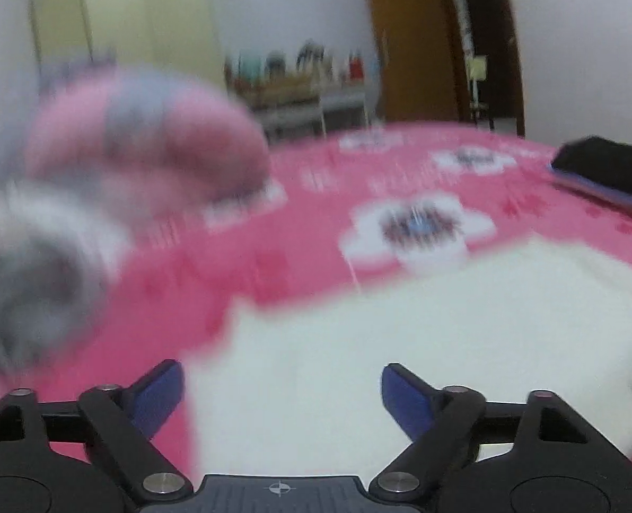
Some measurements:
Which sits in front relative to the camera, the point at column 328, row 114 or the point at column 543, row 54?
the point at column 543, row 54
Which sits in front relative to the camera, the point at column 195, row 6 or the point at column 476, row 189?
the point at column 476, row 189
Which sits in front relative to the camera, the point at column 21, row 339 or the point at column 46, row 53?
the point at column 21, row 339
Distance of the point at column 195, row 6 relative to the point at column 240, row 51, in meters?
0.48 m
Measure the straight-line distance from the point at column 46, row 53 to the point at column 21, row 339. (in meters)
2.19 m
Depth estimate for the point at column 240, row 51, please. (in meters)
2.29 m
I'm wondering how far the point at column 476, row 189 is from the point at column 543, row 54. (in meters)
1.62 m
